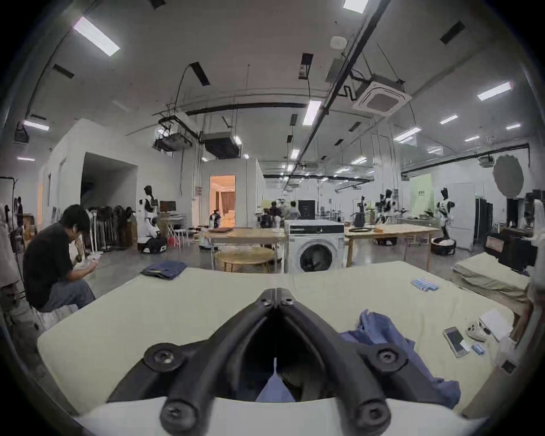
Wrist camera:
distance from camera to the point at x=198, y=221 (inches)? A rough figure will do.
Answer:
Roughly 241 in.
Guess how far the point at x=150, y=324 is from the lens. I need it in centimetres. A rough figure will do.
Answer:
Roughly 41 cm.
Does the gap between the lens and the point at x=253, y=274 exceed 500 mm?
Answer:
Yes.
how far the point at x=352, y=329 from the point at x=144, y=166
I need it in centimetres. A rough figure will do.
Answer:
Roughly 585 cm.
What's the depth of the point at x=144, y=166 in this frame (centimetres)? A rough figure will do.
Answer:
Roughly 384 cm.
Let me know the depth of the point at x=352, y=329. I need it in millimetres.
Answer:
Roughly 468 mm.
